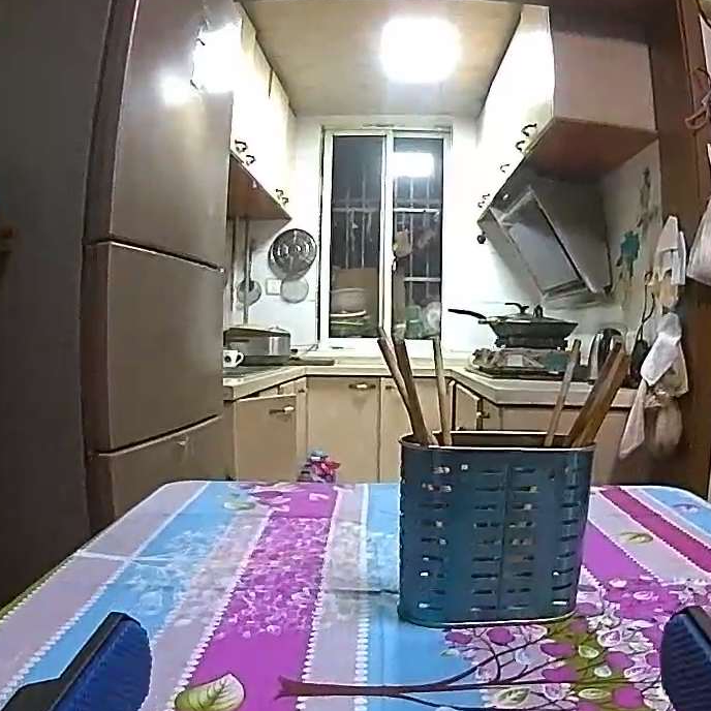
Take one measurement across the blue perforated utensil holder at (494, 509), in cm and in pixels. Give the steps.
True span ≈ 14.2 cm
Edges: (399, 530), (584, 530)
Span in pixels = 584 - 399 = 185 px
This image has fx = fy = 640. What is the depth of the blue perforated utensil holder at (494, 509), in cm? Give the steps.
Depth = focal length * true span / span in pixels = 640 * 14.2 / 185 = 49.1 cm
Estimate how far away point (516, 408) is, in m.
1.91
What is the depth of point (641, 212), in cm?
208.9
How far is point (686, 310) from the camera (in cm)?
168.3
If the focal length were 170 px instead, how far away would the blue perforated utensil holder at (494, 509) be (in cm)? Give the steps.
Depth = focal length * true span / span in pixels = 170 * 14.2 / 185 = 13.0 cm
